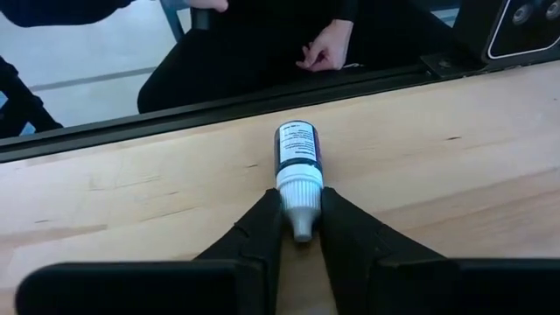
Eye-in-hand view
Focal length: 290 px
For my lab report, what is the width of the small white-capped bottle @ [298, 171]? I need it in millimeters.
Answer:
17 millimeters
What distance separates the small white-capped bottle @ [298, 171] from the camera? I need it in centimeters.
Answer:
10.4 centimeters
